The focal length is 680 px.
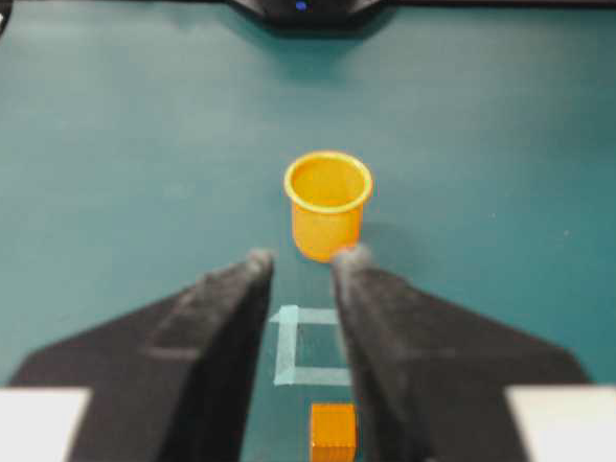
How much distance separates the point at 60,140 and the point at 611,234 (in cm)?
44.6

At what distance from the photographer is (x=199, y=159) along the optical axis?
0.56 meters

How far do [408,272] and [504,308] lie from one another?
6.9cm

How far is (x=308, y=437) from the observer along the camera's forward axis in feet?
1.29

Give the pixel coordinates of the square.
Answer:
(311,346)

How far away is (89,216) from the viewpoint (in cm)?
50.9

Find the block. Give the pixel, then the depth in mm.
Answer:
[333,434], 369 mm

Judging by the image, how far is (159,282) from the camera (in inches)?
18.39

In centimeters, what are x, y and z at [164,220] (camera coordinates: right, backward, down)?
(-10.7, -50.8, -0.8)

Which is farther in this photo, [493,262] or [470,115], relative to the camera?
[470,115]

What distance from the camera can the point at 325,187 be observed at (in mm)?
487

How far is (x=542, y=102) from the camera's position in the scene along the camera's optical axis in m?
0.62

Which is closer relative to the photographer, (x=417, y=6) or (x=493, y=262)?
(x=493, y=262)

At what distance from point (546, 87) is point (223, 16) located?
333 mm

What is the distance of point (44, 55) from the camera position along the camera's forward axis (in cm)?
65.5

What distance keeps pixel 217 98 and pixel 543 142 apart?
28.9cm

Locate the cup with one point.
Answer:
[328, 204]

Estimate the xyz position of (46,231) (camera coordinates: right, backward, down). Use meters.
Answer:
(-0.192, -0.498, 0.000)

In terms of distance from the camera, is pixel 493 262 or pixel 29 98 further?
pixel 29 98

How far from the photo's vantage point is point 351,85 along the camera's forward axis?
0.64 metres
